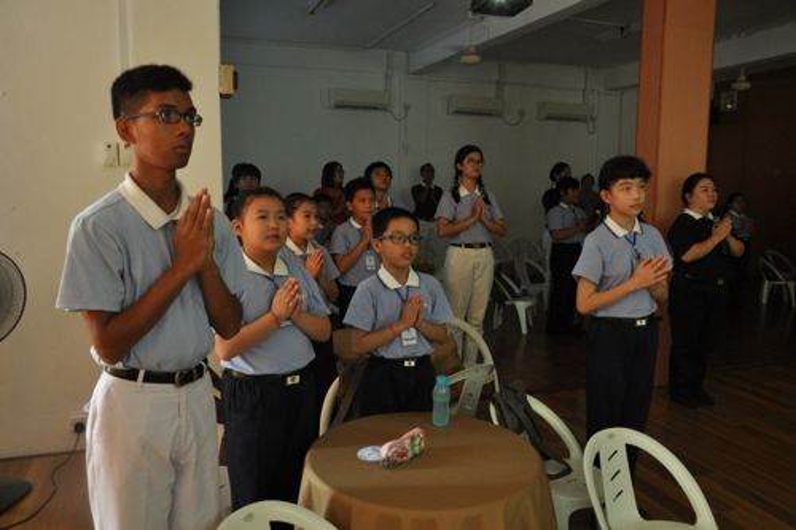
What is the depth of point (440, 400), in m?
1.94
